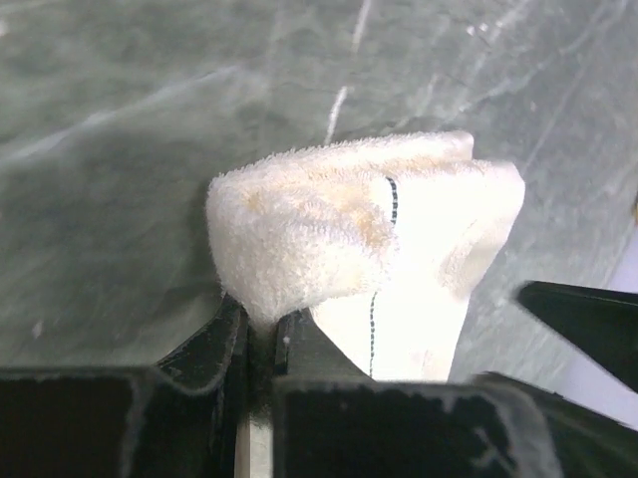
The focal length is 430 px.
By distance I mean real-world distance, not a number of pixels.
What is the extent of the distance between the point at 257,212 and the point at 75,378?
0.312 feet

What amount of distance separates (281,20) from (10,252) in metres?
0.10

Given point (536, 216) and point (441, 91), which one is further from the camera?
point (536, 216)

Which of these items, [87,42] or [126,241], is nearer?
[87,42]

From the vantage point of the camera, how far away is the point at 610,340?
0.19m

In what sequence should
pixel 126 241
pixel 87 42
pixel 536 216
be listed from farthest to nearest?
pixel 536 216 → pixel 126 241 → pixel 87 42

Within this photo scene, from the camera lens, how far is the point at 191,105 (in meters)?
0.13

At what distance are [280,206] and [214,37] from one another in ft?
0.17

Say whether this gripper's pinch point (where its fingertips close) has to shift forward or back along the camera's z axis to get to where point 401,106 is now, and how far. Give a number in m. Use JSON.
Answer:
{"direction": "forward", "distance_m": 0.040}

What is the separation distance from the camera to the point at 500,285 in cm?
34.3

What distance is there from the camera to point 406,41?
6.95 inches

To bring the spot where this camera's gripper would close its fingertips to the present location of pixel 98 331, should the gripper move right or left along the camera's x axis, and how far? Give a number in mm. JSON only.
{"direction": "left", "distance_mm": 54}

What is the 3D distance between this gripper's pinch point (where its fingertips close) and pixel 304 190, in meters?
0.04

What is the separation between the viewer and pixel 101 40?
0.341ft

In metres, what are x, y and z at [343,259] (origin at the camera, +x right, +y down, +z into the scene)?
(0.007, 0.006, 0.130)

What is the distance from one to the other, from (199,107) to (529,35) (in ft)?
0.65

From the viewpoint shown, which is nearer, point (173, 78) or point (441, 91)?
point (173, 78)

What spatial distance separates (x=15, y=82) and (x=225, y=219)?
0.203 ft

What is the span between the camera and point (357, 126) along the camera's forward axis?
176 mm

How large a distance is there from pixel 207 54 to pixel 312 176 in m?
0.06

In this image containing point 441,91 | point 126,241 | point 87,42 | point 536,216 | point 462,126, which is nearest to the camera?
point 87,42

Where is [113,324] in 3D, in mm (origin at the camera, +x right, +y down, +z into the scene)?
(-66, 27, 134)

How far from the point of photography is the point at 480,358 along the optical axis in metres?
0.38

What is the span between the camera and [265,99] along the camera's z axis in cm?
14.2

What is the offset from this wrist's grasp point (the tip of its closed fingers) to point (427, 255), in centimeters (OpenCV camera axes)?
(6.8, -1.0, 6.2)

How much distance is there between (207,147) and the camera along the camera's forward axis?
0.13 m

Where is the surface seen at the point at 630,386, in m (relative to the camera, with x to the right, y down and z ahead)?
(0.140, 0.067, 0.202)
